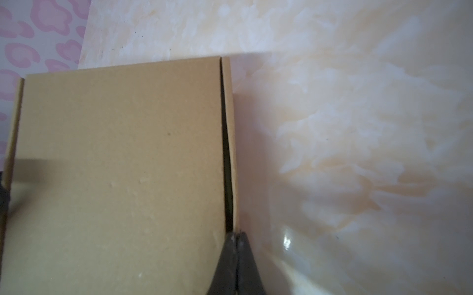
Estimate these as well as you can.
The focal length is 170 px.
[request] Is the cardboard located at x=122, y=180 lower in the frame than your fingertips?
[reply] no
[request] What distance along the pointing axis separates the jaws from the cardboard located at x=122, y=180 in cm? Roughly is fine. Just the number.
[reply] 4
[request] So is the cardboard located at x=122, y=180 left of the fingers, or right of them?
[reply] left
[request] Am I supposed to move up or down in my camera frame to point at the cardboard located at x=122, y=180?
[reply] up
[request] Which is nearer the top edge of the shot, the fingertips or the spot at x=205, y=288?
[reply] the fingertips
